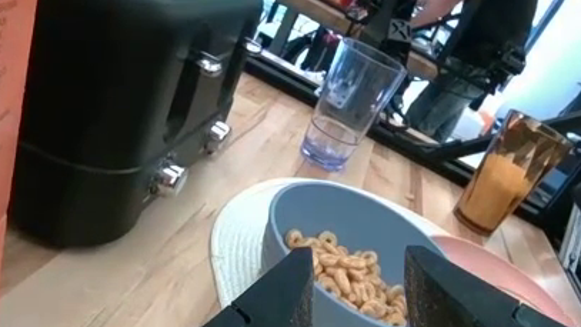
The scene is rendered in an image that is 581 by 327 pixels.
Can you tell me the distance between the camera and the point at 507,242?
2.108 feet

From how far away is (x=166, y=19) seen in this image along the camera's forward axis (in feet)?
0.836

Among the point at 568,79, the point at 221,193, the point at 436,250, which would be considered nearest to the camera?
the point at 436,250

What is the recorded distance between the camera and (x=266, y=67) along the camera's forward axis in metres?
0.790

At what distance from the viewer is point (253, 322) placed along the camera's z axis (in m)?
0.068

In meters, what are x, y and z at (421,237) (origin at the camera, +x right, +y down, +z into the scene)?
(0.106, 0.060, 0.364)

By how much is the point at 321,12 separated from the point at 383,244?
184.1 centimetres

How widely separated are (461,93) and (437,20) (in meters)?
0.362

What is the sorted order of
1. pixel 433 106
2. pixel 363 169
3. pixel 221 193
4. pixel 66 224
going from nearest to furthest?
pixel 66 224, pixel 221 193, pixel 363 169, pixel 433 106

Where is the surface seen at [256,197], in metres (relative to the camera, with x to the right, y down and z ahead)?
(-0.033, 0.034, 0.451)

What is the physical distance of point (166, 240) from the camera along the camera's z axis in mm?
349

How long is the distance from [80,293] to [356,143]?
380 mm

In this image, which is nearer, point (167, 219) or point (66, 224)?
point (66, 224)

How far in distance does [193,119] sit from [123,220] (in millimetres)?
94

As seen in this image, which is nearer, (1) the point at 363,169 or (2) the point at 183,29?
(2) the point at 183,29

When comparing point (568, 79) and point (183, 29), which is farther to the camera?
point (568, 79)

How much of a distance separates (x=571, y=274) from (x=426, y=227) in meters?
0.271

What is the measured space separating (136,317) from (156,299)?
2.1cm

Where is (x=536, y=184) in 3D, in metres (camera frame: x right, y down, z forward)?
(0.325, 0.028, 0.592)

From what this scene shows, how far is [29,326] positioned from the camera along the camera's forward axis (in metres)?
0.246

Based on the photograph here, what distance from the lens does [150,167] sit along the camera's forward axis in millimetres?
314

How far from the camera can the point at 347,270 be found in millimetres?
325

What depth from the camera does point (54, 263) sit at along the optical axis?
28.8 cm
